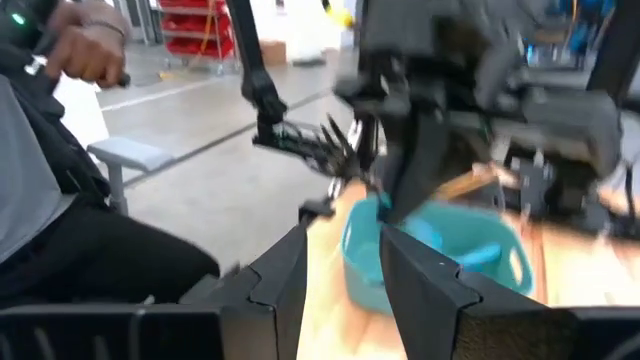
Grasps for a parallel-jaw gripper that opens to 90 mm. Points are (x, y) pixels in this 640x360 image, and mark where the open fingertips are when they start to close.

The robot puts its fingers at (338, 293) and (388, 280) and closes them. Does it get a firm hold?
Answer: Yes

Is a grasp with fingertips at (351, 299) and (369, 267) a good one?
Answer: Yes

